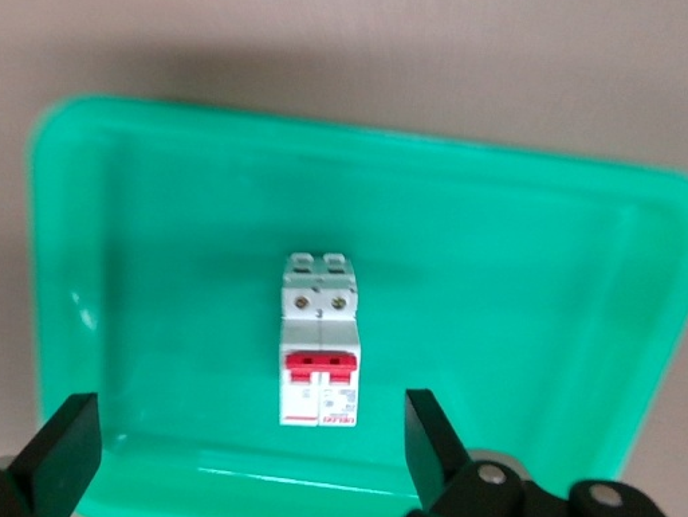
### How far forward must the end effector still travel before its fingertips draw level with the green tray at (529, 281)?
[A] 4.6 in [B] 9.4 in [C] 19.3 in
[A] 4.6 in

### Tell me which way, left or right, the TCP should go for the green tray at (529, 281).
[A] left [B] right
[B] right

